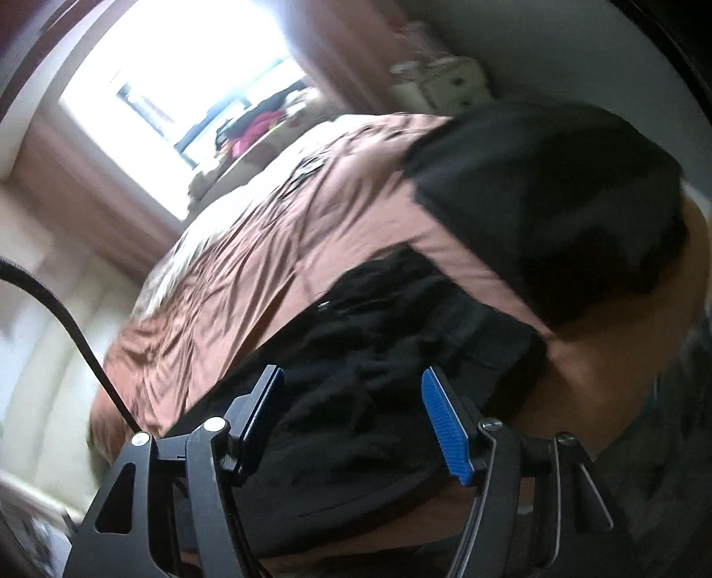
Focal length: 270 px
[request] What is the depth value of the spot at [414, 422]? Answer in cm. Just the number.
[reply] 18.8
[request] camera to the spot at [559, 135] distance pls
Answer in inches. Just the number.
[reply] 6.5
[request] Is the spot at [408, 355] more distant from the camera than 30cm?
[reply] No.
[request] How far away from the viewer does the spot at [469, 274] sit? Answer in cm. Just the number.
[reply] 25.6
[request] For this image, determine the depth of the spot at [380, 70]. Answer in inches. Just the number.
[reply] 43.8
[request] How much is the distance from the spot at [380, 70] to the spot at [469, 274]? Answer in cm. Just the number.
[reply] 147.1
